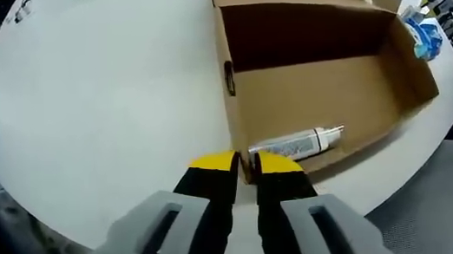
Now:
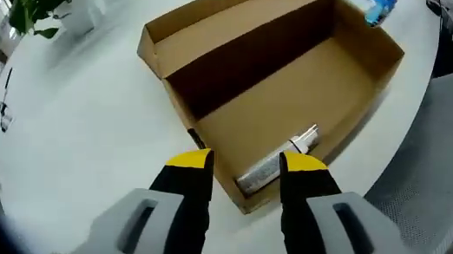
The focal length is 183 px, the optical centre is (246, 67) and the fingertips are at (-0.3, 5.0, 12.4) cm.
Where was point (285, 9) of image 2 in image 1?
[348, 5]
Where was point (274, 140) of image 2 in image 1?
[300, 122]
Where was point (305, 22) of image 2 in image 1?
[361, 26]
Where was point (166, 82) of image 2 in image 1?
[219, 12]
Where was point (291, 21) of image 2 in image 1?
[351, 17]
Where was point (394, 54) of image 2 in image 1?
[429, 91]
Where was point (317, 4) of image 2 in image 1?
[376, 16]
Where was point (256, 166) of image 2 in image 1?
[271, 142]
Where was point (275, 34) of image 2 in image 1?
[331, 24]
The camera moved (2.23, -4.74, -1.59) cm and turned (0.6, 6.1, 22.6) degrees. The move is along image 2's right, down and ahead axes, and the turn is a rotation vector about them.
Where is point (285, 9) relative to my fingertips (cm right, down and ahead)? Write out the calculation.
Same point in image 1: (348, 5)
Lens distortion: too large to triangulate
Estimated depth: about 23.9 cm
Right of the camera: about 5.4 cm
Down from the camera: about -7.9 cm
Offset = (right, down, depth) - fingertips = (5.4, -7.9, 23.9) - (-0.3, 5.0, 12.4) = (5.7, -12.9, 11.5) cm
Between the fingers? no
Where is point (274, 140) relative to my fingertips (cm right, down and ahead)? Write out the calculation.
Same point in image 1: (300, 122)
Lens distortion: too large to triangulate
Estimated depth: about 22.6 cm
Right of the camera: about 3.6 cm
Down from the camera: about 9.6 cm
Offset = (right, down, depth) - fingertips = (3.6, 9.6, 22.6) - (-0.3, 5.0, 12.4) = (3.9, 4.6, 10.2) cm
Between the fingers? no
